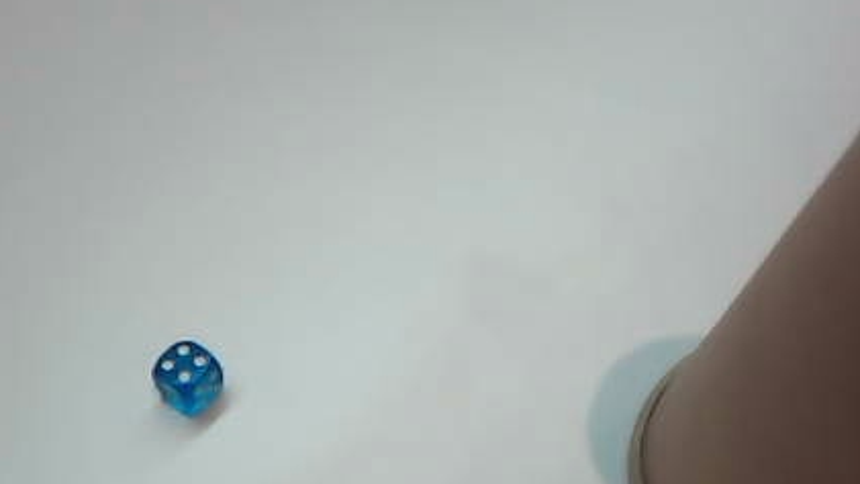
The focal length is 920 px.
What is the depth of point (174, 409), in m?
0.209
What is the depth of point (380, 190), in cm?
24.5
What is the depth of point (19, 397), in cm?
21.1
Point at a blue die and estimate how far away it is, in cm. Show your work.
Pixel: (186, 370)
Opposite edges: (164, 401), (212, 353)
Size in the image = √((212 - 164)² + (401 - 353)²) = 68 px
True size ≈ 1.5 cm
Depth = focal length × true size / size in the image = 920 × 1.5 / 68 = 20.3 cm
